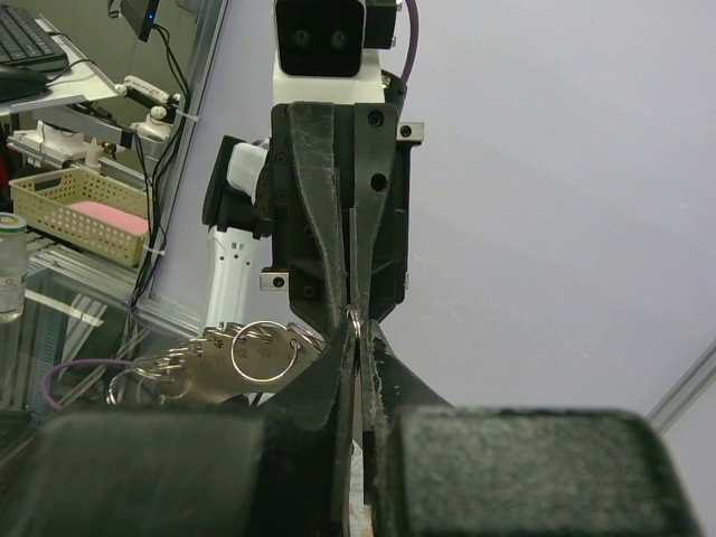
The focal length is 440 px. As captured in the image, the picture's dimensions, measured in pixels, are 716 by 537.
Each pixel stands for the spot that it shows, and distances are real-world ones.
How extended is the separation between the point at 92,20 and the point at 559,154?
2310mm

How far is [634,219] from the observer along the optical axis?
2.387ft

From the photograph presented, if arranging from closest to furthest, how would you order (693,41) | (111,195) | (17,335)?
(693,41) → (17,335) → (111,195)

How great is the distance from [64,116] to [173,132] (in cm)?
17.3

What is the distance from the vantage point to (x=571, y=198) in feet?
2.39

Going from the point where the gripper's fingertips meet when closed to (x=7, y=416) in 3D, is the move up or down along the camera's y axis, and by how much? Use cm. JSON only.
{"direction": "down", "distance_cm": 19.4}

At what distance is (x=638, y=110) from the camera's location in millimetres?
672

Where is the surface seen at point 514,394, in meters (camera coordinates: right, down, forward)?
(0.302, 0.240, 0.866)

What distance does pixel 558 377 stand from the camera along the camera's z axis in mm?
843

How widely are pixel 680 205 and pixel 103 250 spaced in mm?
1090

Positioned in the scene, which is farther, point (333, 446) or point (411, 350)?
point (411, 350)

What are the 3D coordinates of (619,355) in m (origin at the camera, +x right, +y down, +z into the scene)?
(0.482, 0.153, 0.813)

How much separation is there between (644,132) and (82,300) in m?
1.02

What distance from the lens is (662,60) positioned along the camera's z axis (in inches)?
25.42

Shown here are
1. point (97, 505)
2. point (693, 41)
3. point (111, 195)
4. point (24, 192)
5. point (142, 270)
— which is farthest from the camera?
point (111, 195)

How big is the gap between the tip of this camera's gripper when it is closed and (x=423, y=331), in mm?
710

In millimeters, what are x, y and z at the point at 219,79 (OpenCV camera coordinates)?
(-236, -321, 721)

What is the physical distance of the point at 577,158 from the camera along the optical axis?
2.317ft

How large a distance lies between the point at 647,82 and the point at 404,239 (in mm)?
656

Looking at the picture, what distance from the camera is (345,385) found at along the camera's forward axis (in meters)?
0.09

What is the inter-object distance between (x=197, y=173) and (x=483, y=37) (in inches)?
20.79

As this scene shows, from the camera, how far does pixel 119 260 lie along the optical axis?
92.0 cm

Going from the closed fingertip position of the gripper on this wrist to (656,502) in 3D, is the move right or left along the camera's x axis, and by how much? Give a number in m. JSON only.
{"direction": "right", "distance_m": 0.021}

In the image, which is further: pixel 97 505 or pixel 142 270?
pixel 142 270

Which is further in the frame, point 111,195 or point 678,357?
point 111,195

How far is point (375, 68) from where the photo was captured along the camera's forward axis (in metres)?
0.23

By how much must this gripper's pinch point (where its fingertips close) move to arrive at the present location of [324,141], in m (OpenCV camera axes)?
(-0.016, -0.079, 0.050)
